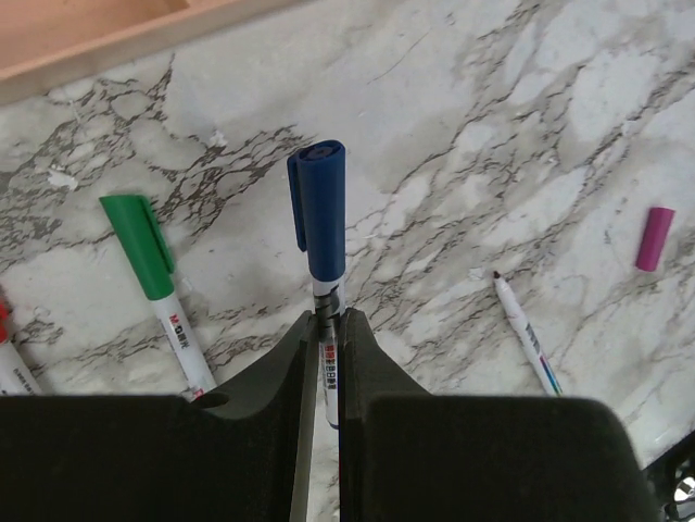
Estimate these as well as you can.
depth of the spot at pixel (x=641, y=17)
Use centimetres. Estimated at 22.2 centimetres.
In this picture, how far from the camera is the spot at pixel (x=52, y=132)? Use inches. Maybe 5.6 inches.
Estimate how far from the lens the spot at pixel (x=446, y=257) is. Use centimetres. Roughly 22.0 centimetres.
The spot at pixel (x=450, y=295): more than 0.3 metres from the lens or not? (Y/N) N.
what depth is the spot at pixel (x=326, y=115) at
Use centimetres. Its depth is about 17.5 centimetres.
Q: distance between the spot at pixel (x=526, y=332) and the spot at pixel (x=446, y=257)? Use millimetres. Just about 73 millimetres.
